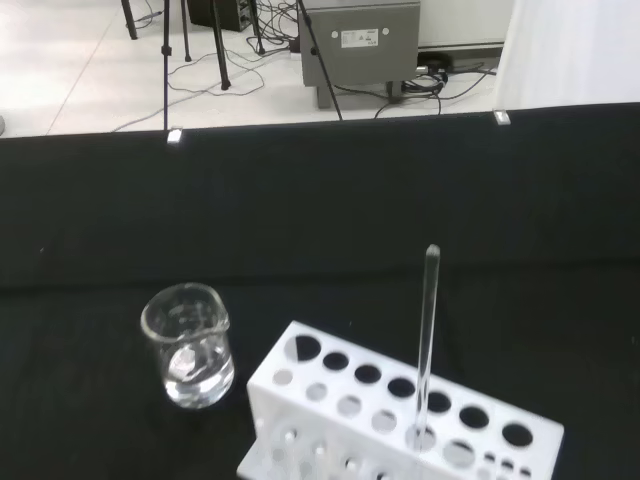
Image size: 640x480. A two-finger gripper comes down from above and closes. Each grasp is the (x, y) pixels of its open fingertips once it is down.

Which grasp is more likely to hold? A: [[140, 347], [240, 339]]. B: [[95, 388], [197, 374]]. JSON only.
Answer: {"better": "A", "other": "slips"}

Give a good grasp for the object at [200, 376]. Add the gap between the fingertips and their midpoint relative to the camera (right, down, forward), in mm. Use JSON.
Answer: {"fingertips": [[136, 349], [236, 318]], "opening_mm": 90, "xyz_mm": [-121, 83, 548]}

